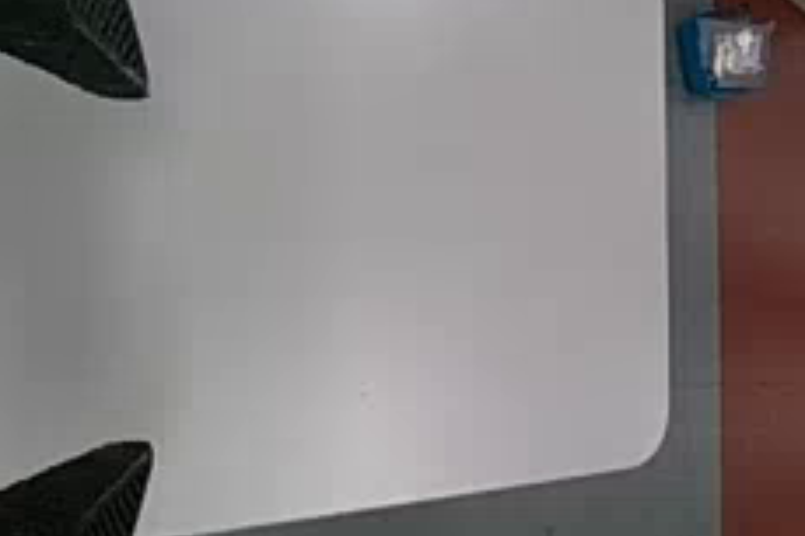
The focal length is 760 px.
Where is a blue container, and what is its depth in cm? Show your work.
Pixel: (701, 57)
Endpoints: (726, 15), (726, 92)
Apparent span = 92 − 15 = 77 px
Physical span ≈ 20.3 cm
Depth = focal length × physical span ÷ apparent span = 760 × 20.3 ÷ 77 = 200.4 cm
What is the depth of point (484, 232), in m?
0.381
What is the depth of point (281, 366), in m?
0.300
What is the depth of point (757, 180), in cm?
237.6
